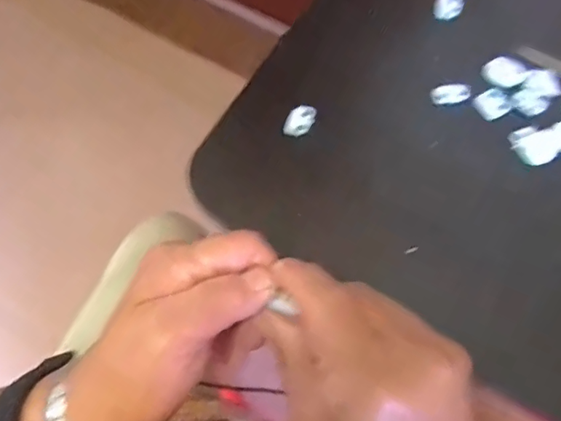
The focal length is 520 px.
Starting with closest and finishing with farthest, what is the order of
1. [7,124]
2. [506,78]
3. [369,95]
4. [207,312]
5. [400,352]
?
[400,352] < [207,312] < [506,78] < [369,95] < [7,124]

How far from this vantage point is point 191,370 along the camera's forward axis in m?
0.22

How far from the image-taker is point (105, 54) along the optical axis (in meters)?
1.36

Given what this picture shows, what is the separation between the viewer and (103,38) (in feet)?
4.45

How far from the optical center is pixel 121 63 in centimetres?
134.9

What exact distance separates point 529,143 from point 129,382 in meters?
0.26

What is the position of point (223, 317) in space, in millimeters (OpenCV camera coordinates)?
(-25, 46, 222)

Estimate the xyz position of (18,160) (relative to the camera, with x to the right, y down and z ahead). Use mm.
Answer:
(-667, -127, 1311)

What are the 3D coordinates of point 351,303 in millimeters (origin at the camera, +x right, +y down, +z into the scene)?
(28, 37, 206)

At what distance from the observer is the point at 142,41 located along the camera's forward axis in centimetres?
133.7

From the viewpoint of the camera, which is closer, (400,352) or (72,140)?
(400,352)

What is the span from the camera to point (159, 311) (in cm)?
21.5

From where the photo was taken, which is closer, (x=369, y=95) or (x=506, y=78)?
(x=506, y=78)

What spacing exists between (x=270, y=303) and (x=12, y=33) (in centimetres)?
141.2

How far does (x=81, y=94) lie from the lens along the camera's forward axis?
53.04 inches

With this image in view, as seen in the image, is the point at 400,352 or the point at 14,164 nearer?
the point at 400,352

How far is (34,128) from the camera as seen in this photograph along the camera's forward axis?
51.54 inches

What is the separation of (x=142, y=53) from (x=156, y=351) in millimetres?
1269

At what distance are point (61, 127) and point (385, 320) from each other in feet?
4.29

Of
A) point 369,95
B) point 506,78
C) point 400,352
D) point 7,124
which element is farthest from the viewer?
point 7,124

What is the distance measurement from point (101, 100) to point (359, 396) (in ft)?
4.29

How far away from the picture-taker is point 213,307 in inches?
8.68

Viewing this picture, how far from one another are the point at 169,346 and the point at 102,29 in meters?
1.32
